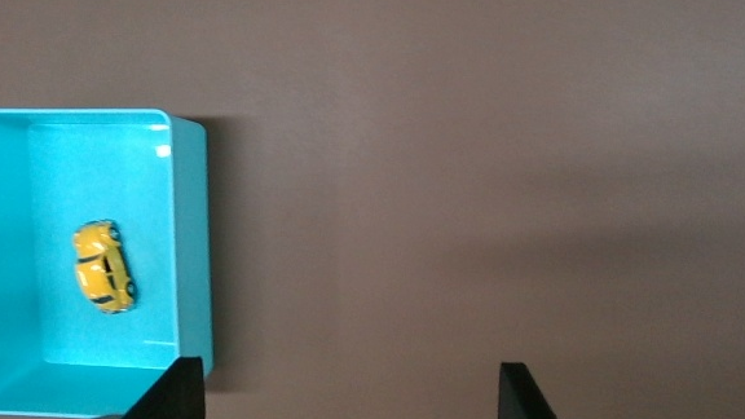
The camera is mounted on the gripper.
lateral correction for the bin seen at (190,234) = left by 19.7 cm
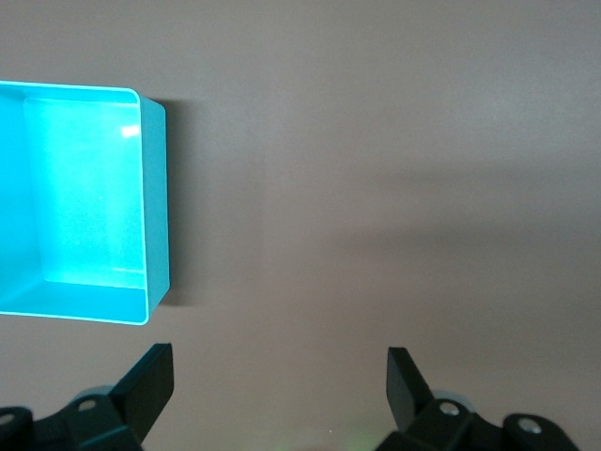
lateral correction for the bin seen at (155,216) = left by 20.3 cm
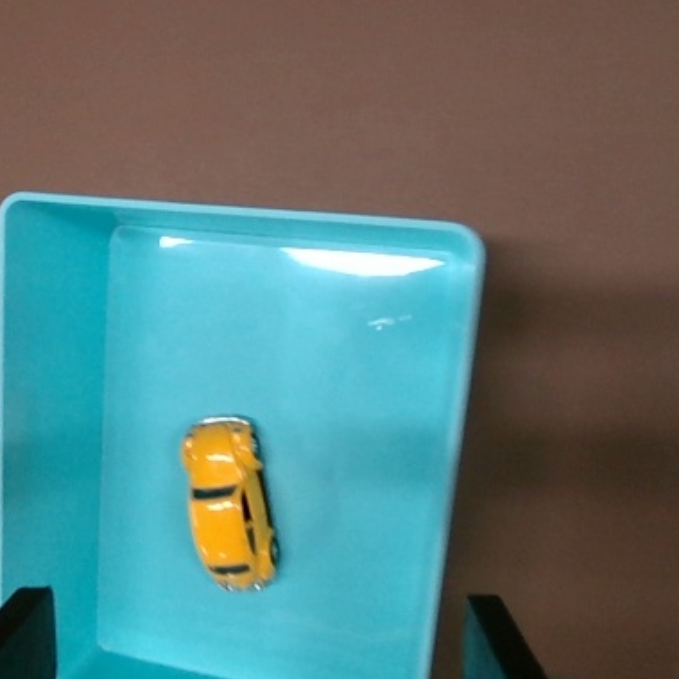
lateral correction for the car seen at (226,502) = left by 3.8 cm
